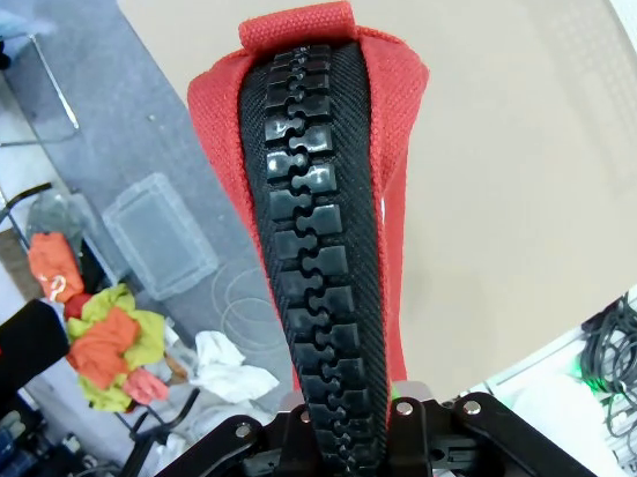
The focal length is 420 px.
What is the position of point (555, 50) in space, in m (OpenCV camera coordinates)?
(0.226, -0.182, 0.329)

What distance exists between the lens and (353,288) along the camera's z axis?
0.080 m

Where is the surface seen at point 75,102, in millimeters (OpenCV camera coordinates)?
(-874, -492, 1281)

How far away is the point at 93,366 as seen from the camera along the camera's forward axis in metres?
1.264

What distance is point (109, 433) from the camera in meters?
1.865

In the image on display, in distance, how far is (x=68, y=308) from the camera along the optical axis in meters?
1.306

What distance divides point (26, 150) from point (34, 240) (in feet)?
1.271

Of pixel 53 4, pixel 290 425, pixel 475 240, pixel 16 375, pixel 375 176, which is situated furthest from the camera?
pixel 53 4

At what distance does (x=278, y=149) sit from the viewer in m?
0.076

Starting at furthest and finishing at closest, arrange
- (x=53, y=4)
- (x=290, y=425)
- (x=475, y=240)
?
1. (x=53, y=4)
2. (x=475, y=240)
3. (x=290, y=425)

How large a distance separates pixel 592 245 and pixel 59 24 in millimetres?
1688

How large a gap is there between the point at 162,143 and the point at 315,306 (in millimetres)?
1363

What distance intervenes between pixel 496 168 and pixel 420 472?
349mm

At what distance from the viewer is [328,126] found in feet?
0.244

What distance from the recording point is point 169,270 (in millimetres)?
1420

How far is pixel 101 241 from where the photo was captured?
1.358 m

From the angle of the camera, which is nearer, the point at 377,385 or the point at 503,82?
the point at 377,385

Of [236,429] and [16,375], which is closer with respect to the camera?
[236,429]

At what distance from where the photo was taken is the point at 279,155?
76 mm

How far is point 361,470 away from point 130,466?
178.5cm

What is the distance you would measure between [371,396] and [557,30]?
0.398 meters

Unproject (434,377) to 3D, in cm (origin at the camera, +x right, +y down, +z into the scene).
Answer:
(13.3, 15.9, 45.3)
